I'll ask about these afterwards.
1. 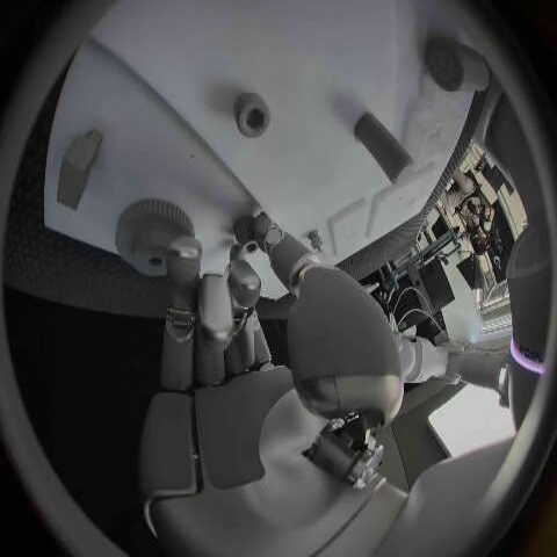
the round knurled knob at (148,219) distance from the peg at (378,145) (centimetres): 13.9
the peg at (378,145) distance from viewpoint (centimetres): 6.1
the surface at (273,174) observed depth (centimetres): 8.9
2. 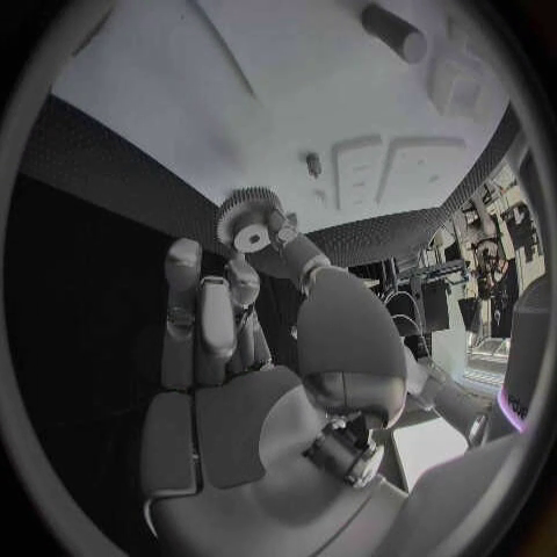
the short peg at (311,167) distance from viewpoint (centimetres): 13.7
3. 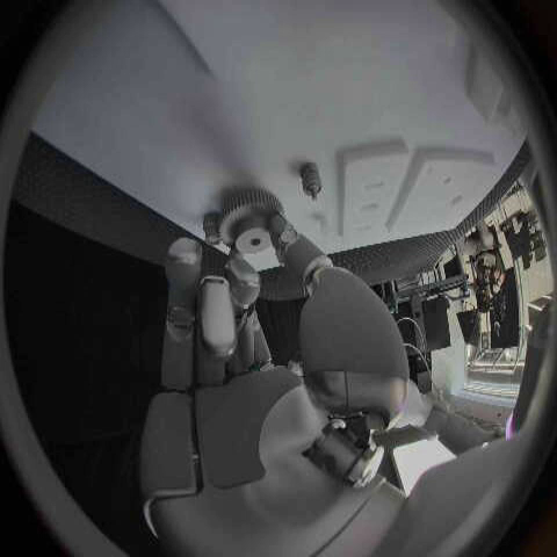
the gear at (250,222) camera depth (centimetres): 12.3
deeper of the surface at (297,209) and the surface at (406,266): surface at (406,266)
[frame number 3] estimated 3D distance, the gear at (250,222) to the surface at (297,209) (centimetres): 5.0
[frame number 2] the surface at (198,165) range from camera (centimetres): 13.5
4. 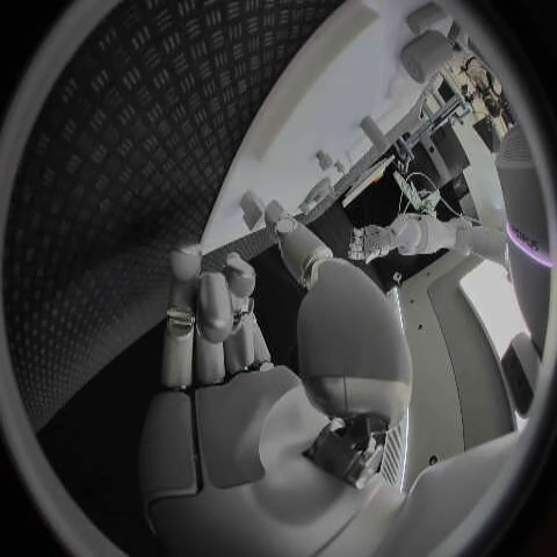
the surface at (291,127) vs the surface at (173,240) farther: surface at (173,240)
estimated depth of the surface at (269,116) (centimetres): 7.4
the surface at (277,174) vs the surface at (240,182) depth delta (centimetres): 2.5
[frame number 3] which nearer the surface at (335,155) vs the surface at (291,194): surface at (335,155)
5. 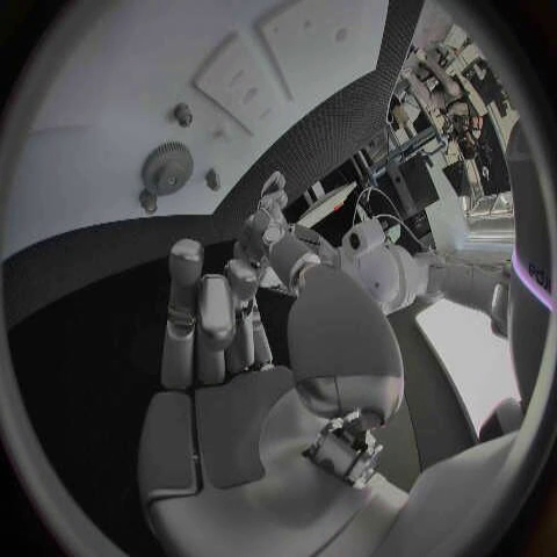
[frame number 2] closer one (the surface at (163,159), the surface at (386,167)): surface at (163,159)
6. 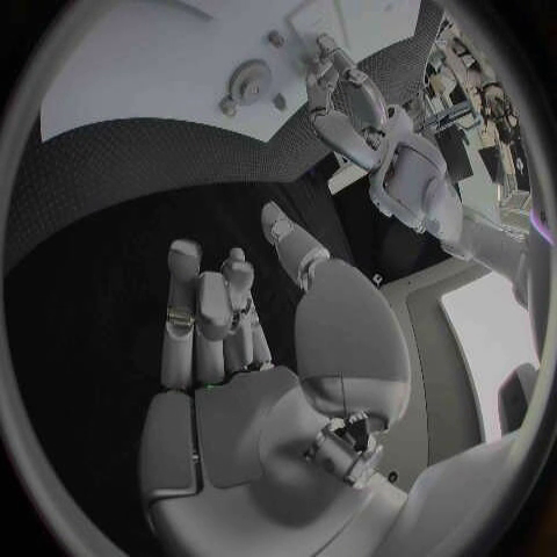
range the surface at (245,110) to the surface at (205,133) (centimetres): 7.0
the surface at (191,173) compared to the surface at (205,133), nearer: surface at (205,133)
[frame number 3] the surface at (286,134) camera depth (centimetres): 7.8
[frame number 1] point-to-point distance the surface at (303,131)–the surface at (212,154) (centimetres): 5.1
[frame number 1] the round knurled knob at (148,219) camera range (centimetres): 7.7
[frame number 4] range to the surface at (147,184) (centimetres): 6.1
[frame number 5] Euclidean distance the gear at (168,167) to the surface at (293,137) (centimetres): 22.1
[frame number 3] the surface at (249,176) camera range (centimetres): 10.6
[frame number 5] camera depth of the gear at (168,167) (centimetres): 12.6
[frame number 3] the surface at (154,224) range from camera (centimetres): 13.9
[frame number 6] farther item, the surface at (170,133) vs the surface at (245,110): surface at (245,110)
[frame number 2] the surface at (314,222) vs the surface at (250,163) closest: surface at (250,163)
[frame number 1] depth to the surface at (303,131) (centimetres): 7.1
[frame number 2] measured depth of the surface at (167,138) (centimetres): 9.8
